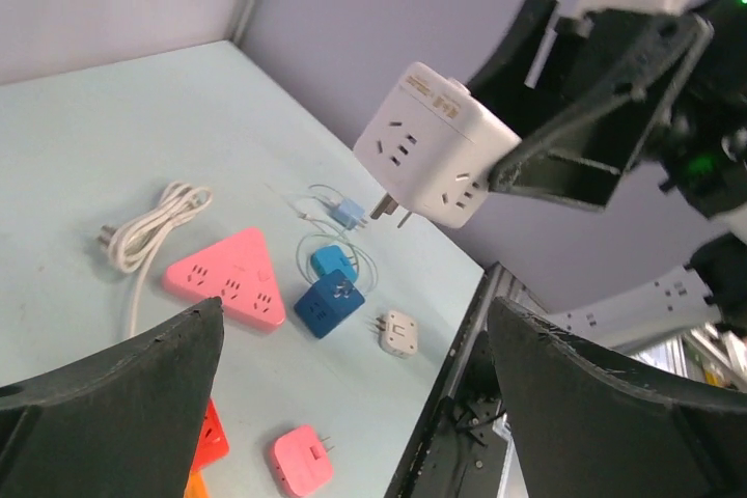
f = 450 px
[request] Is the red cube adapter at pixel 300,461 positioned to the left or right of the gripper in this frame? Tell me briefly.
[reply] left
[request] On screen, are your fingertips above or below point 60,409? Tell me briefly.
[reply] In the picture, the fingertips are above point 60,409.
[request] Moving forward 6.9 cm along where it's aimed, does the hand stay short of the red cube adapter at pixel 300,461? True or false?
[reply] False
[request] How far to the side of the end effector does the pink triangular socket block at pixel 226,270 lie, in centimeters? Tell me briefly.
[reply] Maybe 16.1 cm to the left.
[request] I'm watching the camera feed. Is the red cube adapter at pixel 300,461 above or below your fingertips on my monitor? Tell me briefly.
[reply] The red cube adapter at pixel 300,461 appears below the fingertips in the photo.
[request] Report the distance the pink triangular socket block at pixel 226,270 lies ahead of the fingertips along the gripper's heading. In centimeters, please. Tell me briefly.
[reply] Roughly 25.2 cm ahead of the tips.
